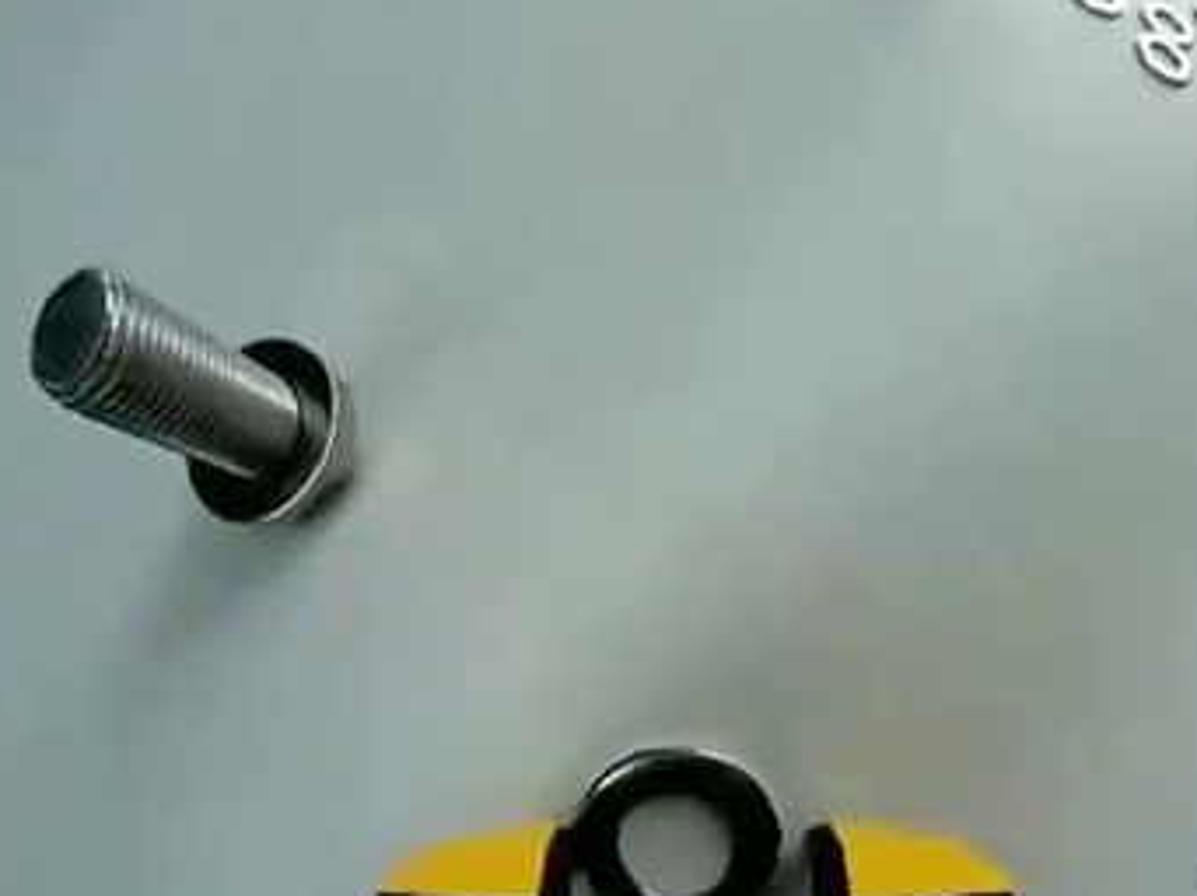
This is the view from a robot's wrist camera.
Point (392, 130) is 0 mm above the tabletop.
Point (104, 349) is 65 mm above the tabletop.
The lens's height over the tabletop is 131 mm.
